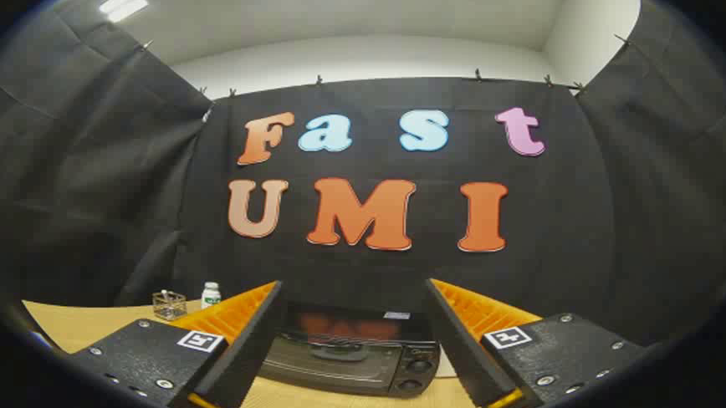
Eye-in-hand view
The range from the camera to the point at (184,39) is 1873 mm.
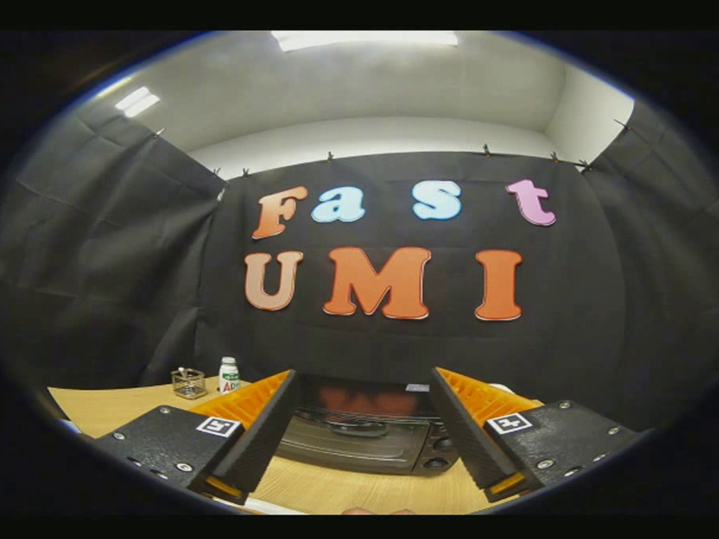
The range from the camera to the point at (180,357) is 1132 mm.
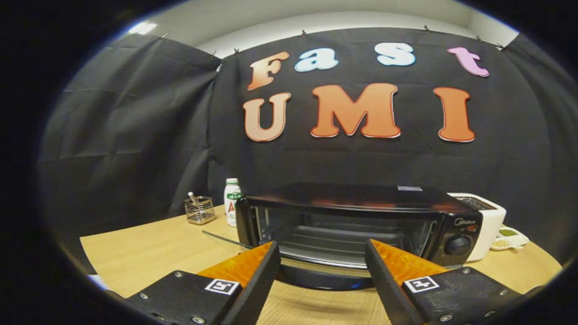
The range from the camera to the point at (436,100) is 626 mm.
